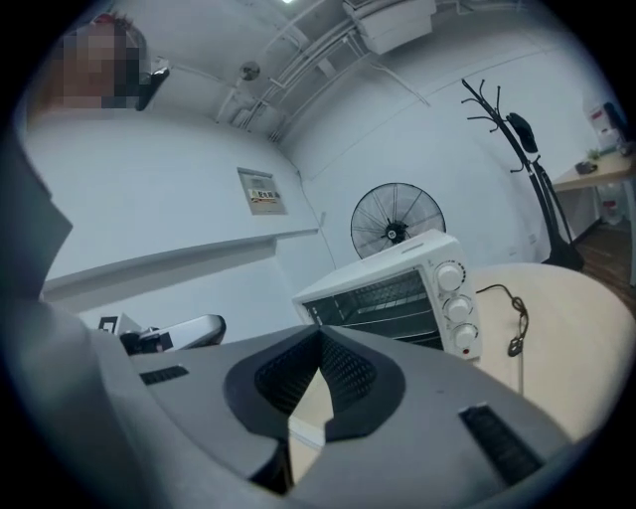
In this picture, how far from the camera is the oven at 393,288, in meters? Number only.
0.494
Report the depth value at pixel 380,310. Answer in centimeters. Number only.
51.4
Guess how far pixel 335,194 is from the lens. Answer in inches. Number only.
68.6
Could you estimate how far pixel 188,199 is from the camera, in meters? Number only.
0.812
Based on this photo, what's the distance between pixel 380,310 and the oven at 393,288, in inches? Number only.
3.8
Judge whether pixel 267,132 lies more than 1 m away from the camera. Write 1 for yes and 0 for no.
1
